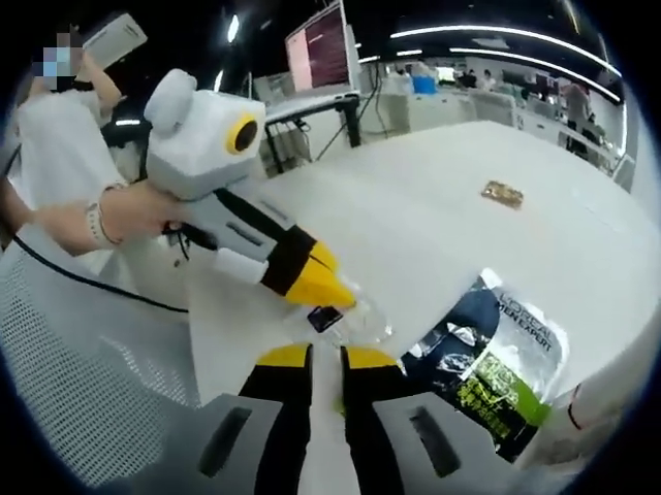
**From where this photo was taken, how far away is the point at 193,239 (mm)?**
122 millimetres

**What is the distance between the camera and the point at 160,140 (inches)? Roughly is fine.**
4 inches

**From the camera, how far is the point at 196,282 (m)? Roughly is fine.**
0.23 metres

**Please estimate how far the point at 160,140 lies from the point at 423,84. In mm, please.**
3101 millimetres

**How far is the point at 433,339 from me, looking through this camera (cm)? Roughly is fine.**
13 centimetres

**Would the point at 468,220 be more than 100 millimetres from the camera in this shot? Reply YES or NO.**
YES

